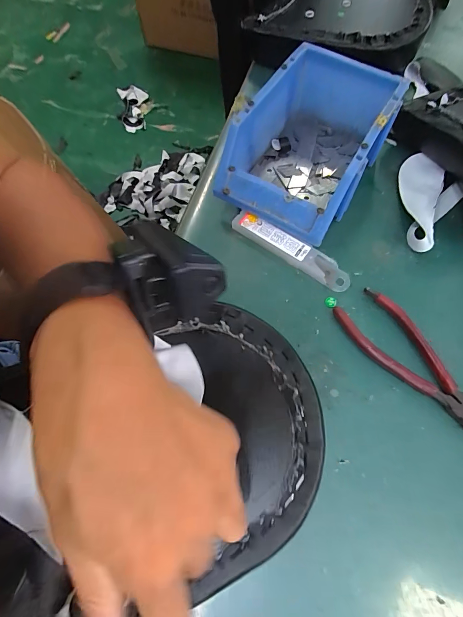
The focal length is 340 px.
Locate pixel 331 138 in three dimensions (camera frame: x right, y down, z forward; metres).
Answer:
(0.117, -0.201, 0.381)

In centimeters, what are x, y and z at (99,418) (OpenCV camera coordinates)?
(-5.0, 4.1, 13.1)

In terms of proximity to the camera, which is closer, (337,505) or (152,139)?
(337,505)

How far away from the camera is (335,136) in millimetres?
382

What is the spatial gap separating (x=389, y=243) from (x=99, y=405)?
30.4 centimetres

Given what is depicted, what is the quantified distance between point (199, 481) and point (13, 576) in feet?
0.39

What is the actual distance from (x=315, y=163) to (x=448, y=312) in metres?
0.21

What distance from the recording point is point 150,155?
4.347 ft

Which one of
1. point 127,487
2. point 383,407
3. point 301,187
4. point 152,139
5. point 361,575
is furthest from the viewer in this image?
point 152,139

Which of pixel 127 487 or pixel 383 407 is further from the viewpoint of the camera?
pixel 383 407

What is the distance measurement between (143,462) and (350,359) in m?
0.21

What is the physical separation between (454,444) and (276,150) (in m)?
0.33

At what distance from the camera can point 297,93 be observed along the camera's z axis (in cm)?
35.9

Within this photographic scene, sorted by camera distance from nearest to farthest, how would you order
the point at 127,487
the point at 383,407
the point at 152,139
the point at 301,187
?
the point at 127,487, the point at 383,407, the point at 301,187, the point at 152,139

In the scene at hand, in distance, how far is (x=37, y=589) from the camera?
18.0 cm

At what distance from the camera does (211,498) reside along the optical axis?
0.463 ft

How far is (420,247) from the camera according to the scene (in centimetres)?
31.4

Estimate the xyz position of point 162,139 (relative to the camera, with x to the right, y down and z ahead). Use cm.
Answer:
(-28.1, -69.9, 137.0)

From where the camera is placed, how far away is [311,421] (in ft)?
0.73

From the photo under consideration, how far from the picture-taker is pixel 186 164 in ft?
4.13

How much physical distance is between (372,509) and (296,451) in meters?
0.09

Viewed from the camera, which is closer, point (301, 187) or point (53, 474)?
point (53, 474)

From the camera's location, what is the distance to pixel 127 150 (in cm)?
134.9
